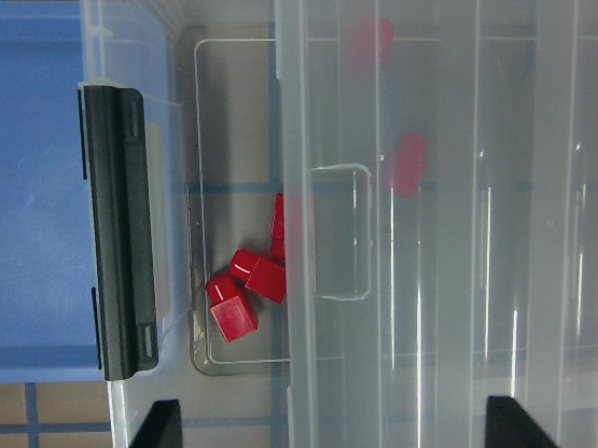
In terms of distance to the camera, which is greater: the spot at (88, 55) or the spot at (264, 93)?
the spot at (264, 93)
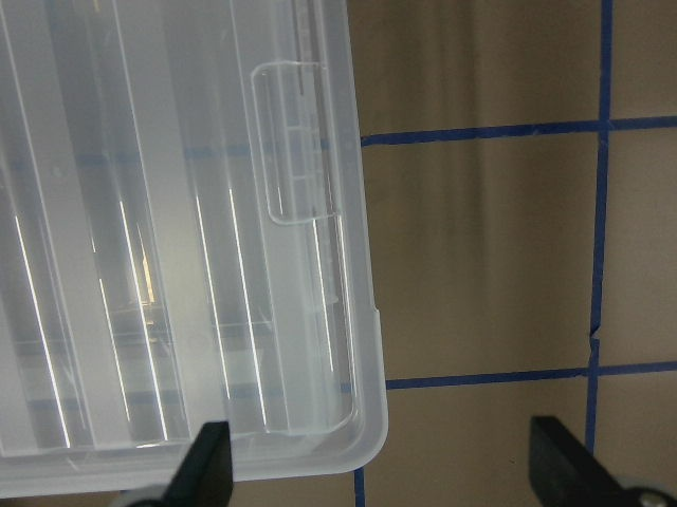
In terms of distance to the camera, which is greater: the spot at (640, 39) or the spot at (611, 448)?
the spot at (611, 448)
